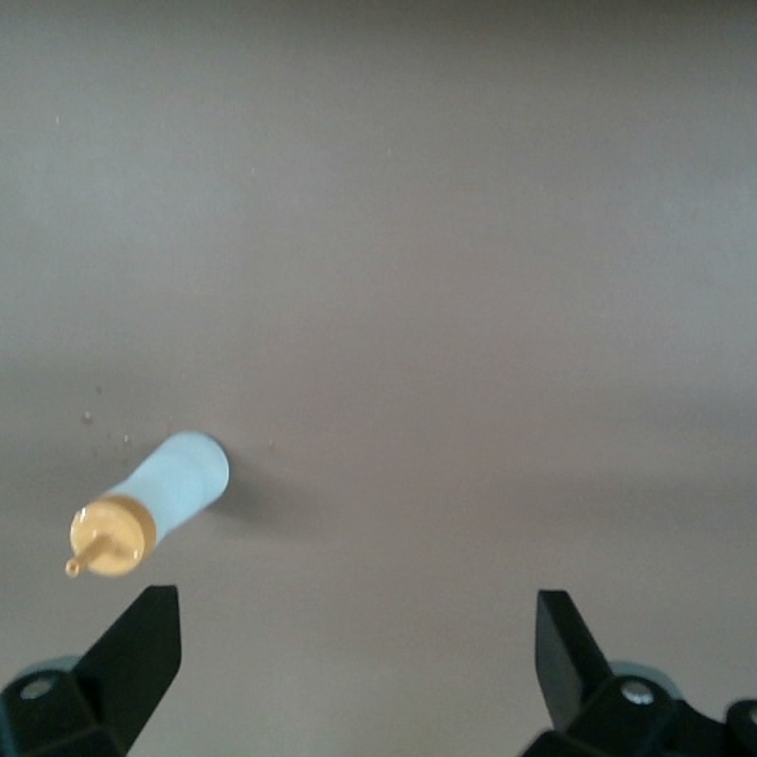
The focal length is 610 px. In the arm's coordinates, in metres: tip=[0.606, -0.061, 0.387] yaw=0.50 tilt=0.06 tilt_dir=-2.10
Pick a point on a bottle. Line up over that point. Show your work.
Bottle: pixel (183, 477)
Where the gripper would land: (409, 384)
Error right in the image ≈ -0.182 m
Error up in the image ≈ -0.065 m
Image right, in the arm's axes = (cos(yaw), sin(yaw)) = (cos(0.50), sin(0.50)) = (0.878, 0.479)
Image up, in the arm's axes = (-sin(yaw), cos(yaw)) = (-0.479, 0.878)
Move = error right × image right + error up × image up = -0.182 × (0.878, 0.479) + (-0.065) × (-0.479, 0.878) = (-0.129, -0.144) m
New position = tip + move = (0.606, -0.061) + (-0.129, -0.144) = (0.477, -0.205) m
Distance to move = √((-0.129)² + (-0.144)²) = 0.193 m
Lined up before the move (within 0.02 m)? 0.193 ≥ 0.02, so no
